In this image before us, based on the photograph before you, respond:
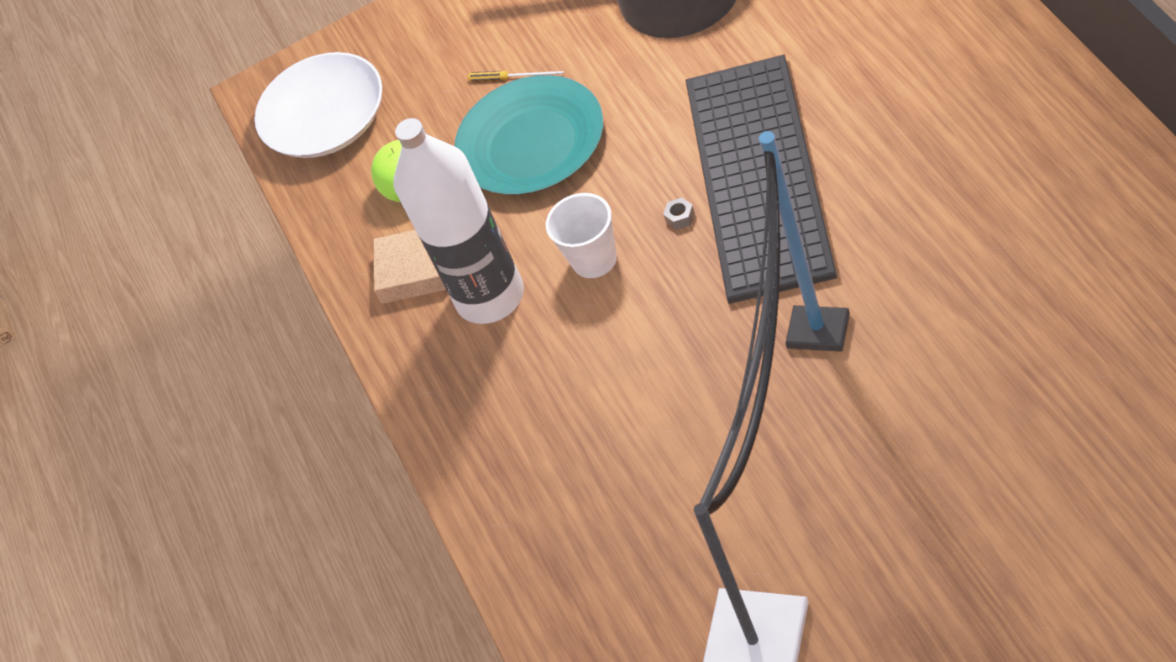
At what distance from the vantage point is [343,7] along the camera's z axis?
12.203ft

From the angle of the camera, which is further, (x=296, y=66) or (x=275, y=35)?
(x=275, y=35)

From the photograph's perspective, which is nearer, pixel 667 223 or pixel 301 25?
pixel 667 223

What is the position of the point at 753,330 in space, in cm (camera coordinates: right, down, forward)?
(16.6, 0.0, 195.9)

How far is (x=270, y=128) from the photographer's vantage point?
261.8 cm

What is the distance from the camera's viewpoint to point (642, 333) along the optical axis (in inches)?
90.52

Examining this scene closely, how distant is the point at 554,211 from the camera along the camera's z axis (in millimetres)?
2338

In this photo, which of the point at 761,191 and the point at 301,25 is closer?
the point at 761,191

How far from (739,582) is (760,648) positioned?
0.296 feet

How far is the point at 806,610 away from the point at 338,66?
105.3cm

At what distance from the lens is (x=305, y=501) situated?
10.111 ft

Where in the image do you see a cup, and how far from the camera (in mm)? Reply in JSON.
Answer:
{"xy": [584, 233], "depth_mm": 2382}

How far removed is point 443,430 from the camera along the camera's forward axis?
2.290 metres

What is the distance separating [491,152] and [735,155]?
32.7cm

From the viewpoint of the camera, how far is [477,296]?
2322 mm

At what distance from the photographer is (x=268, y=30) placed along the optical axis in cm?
373.5

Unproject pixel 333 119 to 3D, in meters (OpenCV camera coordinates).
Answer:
(-0.341, -0.283, 2.625)

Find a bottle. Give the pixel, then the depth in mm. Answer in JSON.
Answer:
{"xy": [455, 226], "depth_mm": 2219}

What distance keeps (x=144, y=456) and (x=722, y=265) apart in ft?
4.256
